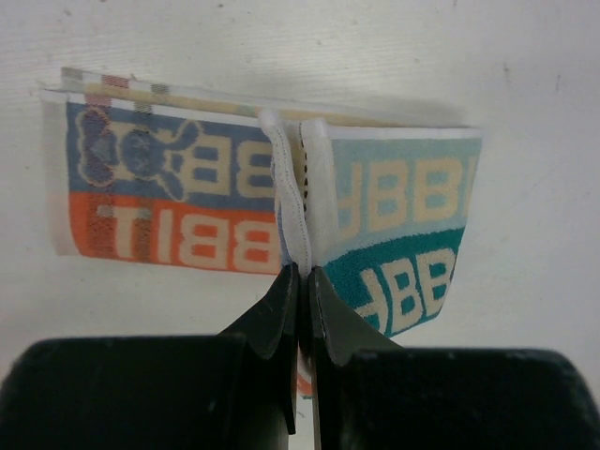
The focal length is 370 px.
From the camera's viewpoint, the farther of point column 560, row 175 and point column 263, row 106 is point column 560, row 175.
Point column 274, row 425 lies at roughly 7 cm from the camera.
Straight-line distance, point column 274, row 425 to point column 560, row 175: 32 cm.
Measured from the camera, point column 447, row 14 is 25 cm away.
